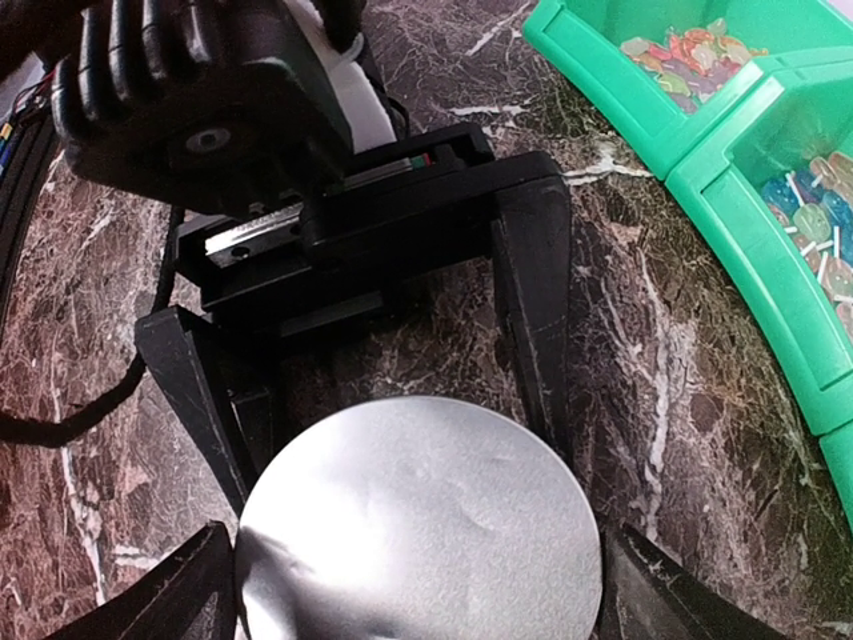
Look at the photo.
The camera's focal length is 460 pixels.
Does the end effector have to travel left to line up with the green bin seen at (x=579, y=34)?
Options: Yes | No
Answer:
No
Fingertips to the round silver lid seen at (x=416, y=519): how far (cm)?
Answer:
1.1 cm
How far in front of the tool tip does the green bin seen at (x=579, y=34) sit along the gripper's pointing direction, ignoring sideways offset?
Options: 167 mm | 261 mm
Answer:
167 mm
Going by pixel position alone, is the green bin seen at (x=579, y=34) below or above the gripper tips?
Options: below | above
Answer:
above
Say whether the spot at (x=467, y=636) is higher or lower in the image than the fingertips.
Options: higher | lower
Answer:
lower
